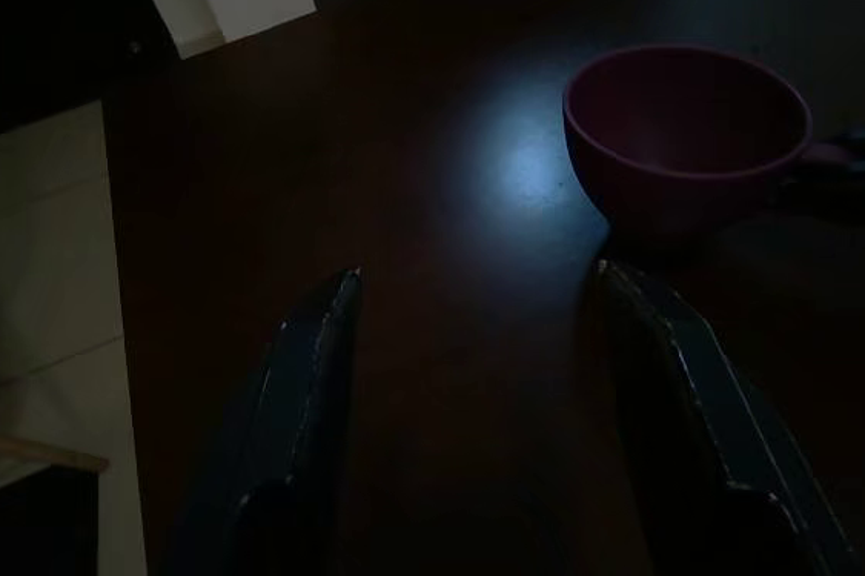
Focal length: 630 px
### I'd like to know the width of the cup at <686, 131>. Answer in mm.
92 mm

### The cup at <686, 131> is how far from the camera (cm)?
30 cm

